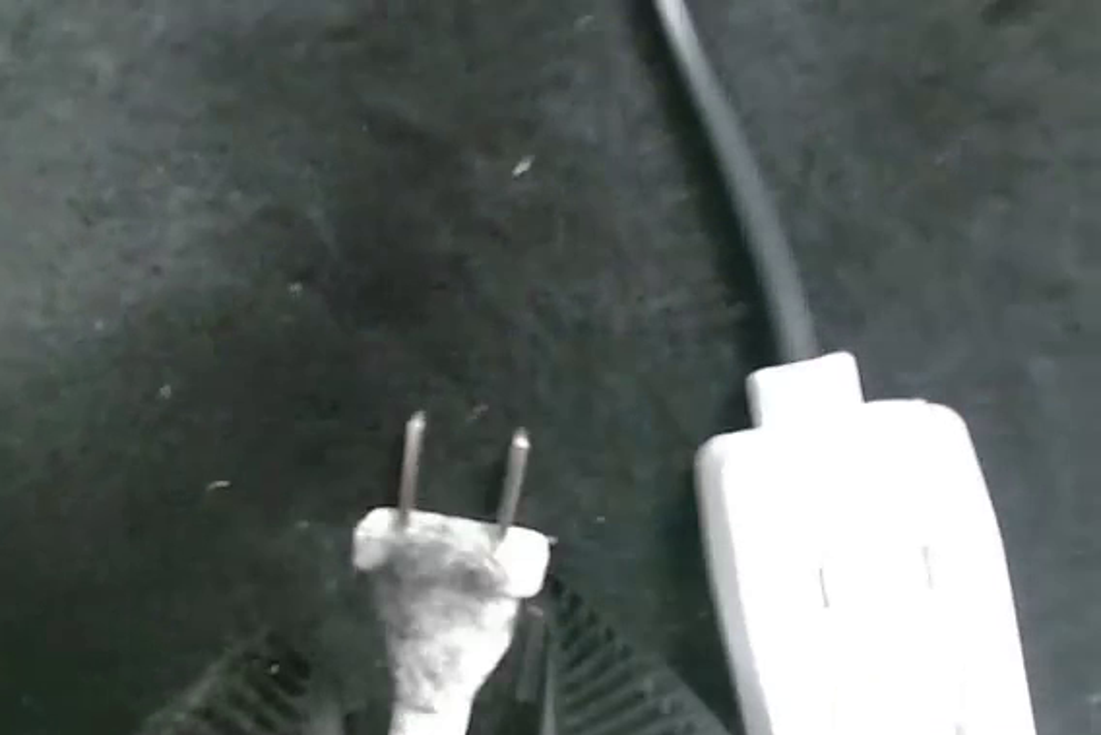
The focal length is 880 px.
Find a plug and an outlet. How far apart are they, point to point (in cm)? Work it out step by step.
Plug: at (442, 584), depth ≈ 11.5 cm
Outlet: at (871, 600), depth ≈ 10.2 cm
Difference across the image ≈ 5.0 cm
Depth difference = 11.5 − 10.2 = 1.3 cm
Total distance = √(difference across the image² + depth difference²) = √(5.0² + 1.3²) = 5.2 cm
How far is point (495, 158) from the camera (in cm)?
10.8
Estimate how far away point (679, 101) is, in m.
0.106
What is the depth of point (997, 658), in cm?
10.3
